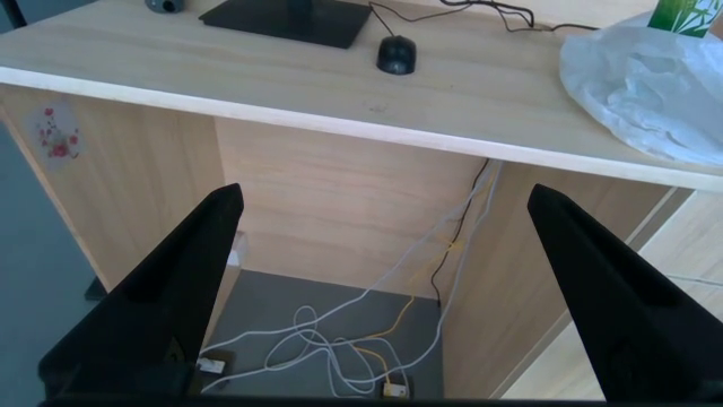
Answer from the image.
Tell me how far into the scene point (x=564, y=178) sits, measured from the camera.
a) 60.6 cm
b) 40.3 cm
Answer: a)
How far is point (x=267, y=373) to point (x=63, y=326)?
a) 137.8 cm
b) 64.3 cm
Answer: b)
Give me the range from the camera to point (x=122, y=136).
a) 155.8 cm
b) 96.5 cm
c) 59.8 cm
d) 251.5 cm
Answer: c)
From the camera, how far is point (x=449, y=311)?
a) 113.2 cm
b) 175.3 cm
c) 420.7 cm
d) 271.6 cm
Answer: a)
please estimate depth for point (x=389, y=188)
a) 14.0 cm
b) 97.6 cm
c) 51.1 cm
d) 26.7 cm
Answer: b)
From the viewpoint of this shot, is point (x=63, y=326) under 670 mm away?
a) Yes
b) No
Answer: b)
